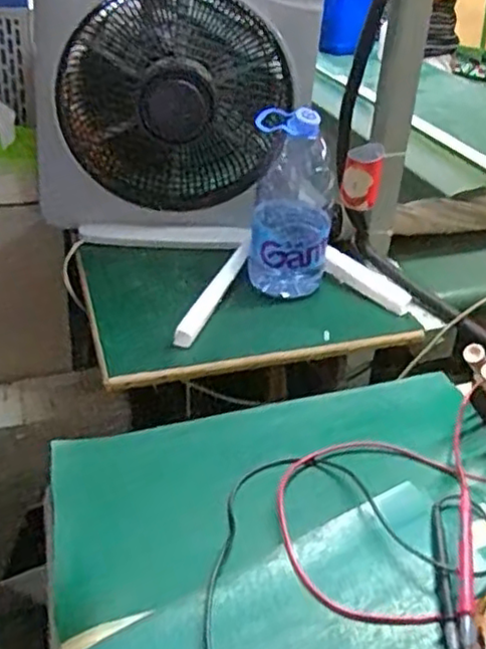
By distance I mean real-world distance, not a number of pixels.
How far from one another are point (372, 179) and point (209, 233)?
263 mm

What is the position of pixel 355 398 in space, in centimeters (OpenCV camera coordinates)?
(11.6, 7.0, 69.1)

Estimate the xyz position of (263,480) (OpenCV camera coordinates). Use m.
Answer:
(0.019, 0.128, 0.601)

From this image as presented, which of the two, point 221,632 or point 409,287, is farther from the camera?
point 409,287

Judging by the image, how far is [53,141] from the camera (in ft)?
3.28

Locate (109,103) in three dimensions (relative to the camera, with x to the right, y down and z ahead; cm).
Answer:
(-18.8, -31.1, 90.4)

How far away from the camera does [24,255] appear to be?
110.5 cm

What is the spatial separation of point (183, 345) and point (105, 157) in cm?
35.2

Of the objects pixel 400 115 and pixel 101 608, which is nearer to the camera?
pixel 101 608

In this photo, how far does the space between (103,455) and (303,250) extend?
0.36 m

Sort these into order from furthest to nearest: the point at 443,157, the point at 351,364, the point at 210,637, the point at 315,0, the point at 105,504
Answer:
the point at 443,157 > the point at 351,364 > the point at 315,0 > the point at 105,504 > the point at 210,637

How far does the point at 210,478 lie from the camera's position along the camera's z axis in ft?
1.99

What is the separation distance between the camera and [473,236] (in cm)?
109.3

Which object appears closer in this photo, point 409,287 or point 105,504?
point 105,504

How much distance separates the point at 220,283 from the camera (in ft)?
2.73

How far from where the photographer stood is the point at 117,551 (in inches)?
21.94

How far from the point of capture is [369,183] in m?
0.90

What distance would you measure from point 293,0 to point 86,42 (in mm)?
297

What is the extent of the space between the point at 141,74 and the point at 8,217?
353 mm

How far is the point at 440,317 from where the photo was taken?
2.902 ft

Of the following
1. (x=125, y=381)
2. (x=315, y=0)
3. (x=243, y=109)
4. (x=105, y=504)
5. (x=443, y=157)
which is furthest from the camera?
(x=443, y=157)

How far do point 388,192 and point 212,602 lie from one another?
647mm

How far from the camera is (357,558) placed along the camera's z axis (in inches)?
21.25
